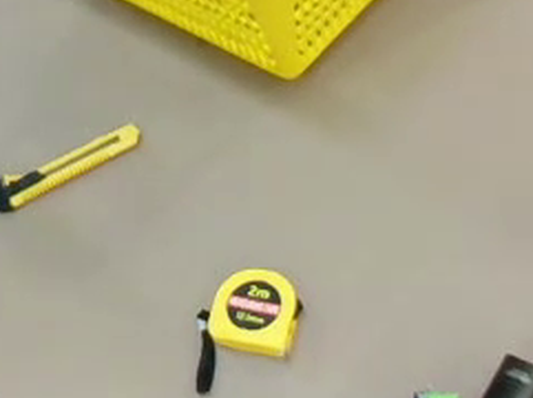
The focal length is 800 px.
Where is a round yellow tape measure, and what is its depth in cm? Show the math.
Location: (255, 310)
Opposite edges: (199, 330), (294, 333)
Size in pixels = sqrt((294 - 199)**2 + (333 - 330)**2) = 95 px
Actual size ~ 6.8 cm
Depth = focal length * actual size / size in pixels = 800 * 6.8 / 95 = 57.3 cm
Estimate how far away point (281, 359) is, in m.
0.542
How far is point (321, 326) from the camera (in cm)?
54.8
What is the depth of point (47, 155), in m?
0.719
